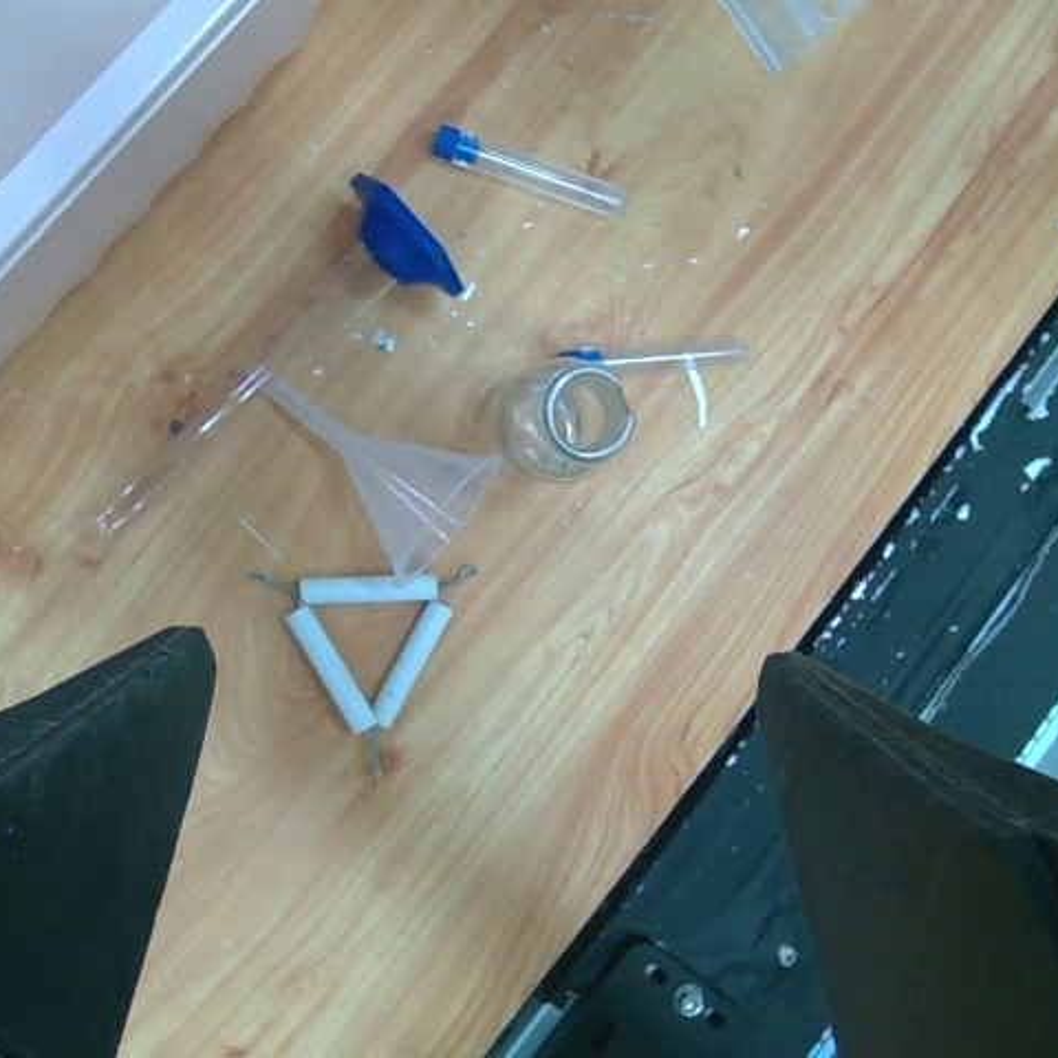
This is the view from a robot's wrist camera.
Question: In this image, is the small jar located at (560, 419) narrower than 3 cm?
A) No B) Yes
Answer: A

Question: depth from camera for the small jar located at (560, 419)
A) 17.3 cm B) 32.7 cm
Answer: B

